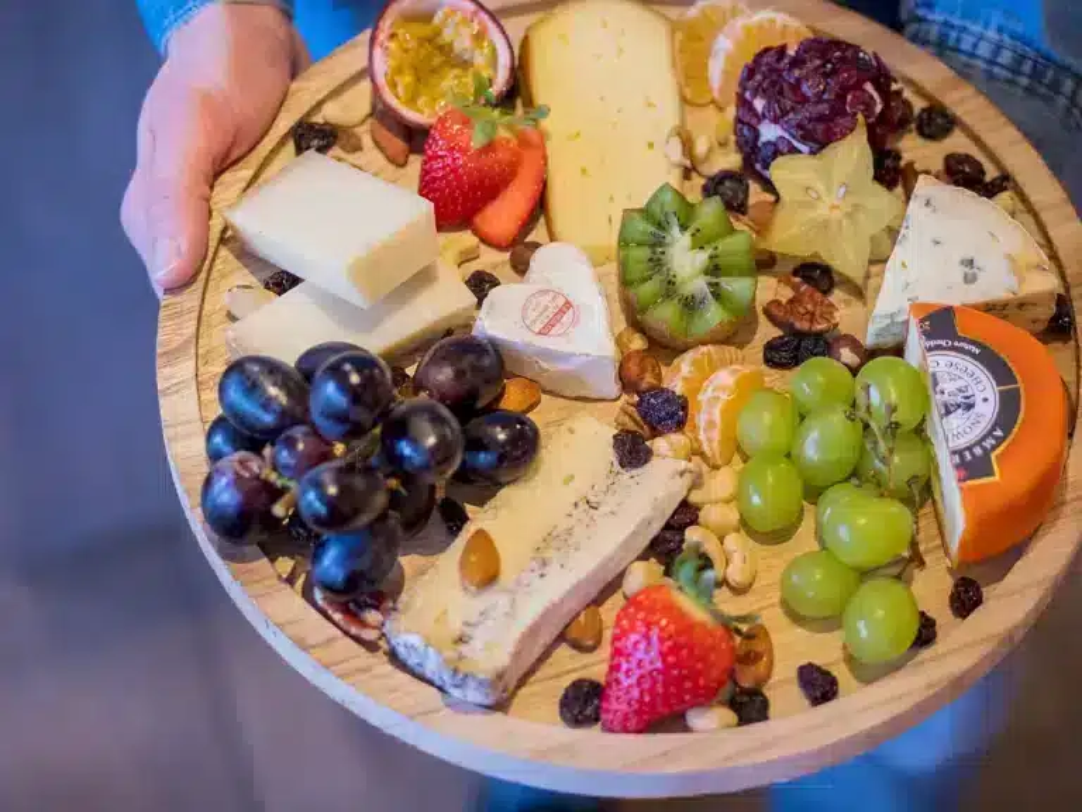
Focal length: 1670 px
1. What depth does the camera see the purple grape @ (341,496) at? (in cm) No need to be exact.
45 centimetres
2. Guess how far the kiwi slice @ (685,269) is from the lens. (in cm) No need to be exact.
53 centimetres
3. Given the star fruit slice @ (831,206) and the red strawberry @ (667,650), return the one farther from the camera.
the star fruit slice
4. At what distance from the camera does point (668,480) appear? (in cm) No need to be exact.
50 centimetres
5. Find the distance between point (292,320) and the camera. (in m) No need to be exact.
0.52 metres
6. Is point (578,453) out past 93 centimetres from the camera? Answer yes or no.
no
